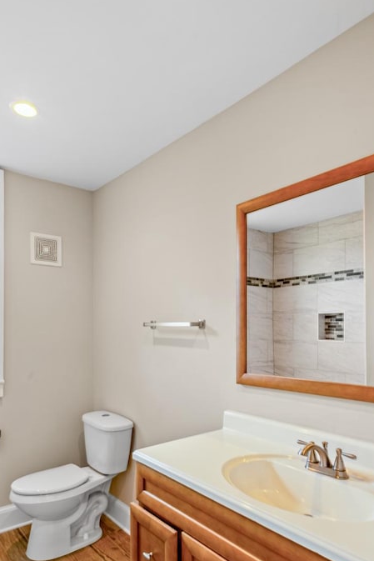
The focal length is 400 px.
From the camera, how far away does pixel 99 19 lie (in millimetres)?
1474

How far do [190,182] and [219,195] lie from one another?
0.27 m

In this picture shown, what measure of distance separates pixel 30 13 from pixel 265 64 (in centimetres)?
90

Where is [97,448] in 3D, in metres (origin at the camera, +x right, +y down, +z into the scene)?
(-0.57, 1.09, 2.47)

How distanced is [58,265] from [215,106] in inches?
61.7

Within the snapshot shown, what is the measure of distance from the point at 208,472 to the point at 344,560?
529 mm

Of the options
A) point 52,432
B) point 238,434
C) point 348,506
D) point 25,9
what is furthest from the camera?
point 52,432

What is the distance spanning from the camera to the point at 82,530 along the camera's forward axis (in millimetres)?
2307

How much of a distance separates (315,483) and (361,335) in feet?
1.72

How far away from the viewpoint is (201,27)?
152 centimetres

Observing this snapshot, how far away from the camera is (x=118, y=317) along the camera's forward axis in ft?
8.94

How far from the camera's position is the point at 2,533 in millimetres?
2388

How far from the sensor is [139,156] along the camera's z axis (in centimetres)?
253

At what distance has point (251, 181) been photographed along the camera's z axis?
1845 millimetres

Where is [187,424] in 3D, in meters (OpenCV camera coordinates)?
(0.00, 0.77, 2.05)

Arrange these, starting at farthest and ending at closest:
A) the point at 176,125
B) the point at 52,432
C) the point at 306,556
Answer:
the point at 52,432
the point at 176,125
the point at 306,556

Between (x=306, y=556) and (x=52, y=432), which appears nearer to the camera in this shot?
(x=306, y=556)

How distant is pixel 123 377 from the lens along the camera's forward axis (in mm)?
2629

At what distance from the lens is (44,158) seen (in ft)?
8.40

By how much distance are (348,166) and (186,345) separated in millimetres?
1143

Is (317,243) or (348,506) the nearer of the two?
(348,506)

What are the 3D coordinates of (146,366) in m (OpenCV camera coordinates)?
(-0.25, 0.53, 2.42)

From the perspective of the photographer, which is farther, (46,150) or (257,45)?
(46,150)
